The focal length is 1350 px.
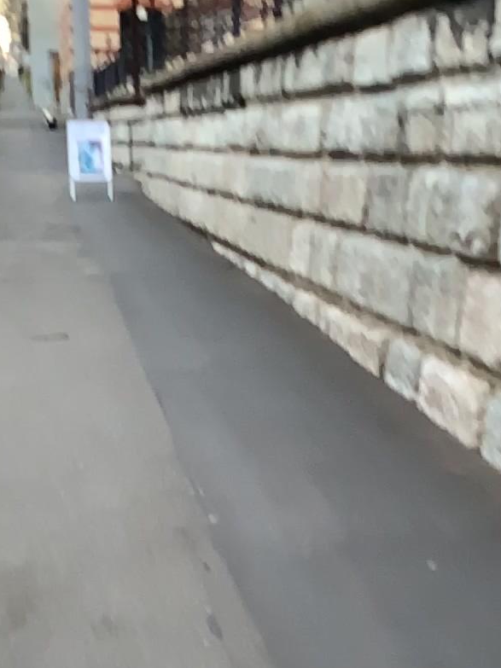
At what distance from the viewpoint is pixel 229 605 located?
4339mm

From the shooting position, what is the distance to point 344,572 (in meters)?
4.61

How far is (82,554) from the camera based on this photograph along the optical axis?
15.9 feet

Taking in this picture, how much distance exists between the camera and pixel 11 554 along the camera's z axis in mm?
4853
